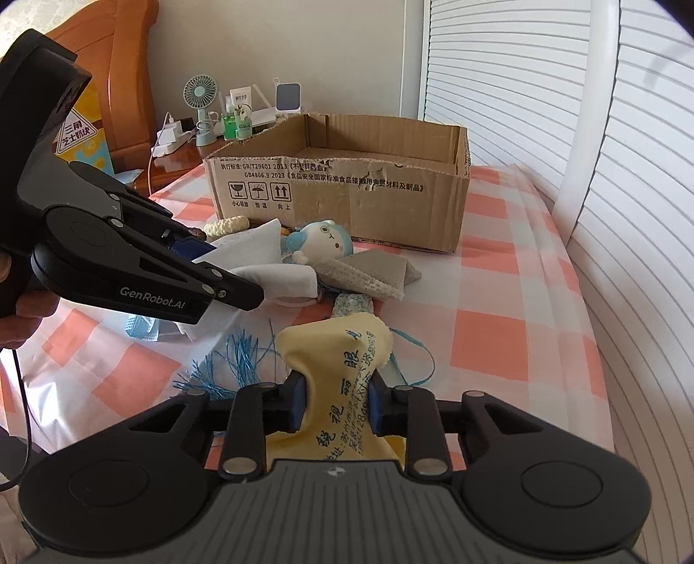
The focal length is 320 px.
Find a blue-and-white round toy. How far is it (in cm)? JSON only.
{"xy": [321, 239], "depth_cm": 23.2}
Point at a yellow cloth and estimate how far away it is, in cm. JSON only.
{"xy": [338, 353], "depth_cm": 12.5}
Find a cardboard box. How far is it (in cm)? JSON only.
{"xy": [389, 179], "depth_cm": 24.7}
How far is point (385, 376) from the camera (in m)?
0.189
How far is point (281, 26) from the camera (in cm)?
73.4
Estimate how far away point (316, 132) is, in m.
0.470
